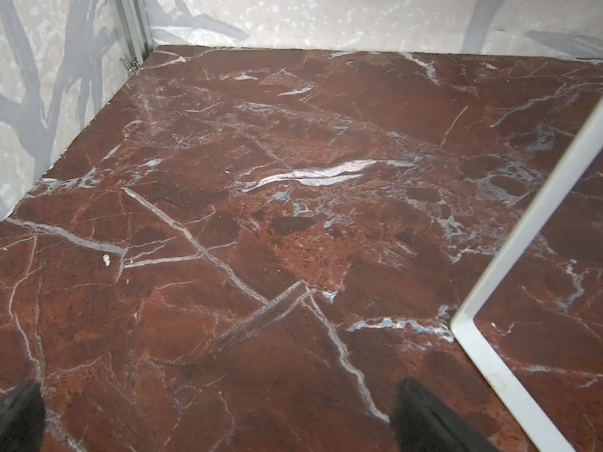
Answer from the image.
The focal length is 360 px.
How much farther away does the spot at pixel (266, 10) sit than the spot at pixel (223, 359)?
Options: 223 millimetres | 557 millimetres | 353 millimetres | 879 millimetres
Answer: 223 millimetres
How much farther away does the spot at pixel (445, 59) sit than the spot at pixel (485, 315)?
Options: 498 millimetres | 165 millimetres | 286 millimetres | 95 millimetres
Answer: 165 millimetres
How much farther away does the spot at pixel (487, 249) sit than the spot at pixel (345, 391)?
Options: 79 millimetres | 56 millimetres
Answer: 56 millimetres
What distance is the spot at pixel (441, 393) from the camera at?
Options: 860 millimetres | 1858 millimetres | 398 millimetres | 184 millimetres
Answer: 184 millimetres
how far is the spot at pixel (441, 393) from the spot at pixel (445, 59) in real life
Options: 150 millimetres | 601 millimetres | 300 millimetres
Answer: 300 millimetres
